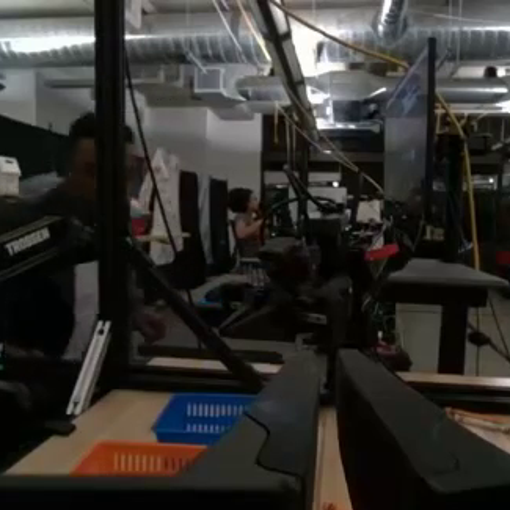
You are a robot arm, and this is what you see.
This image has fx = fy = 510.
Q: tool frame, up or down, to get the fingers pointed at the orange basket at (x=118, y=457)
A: It's down.
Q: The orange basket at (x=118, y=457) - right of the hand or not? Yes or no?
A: no
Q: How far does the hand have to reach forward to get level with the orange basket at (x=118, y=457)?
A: The orange basket at (x=118, y=457): 30.1 cm.
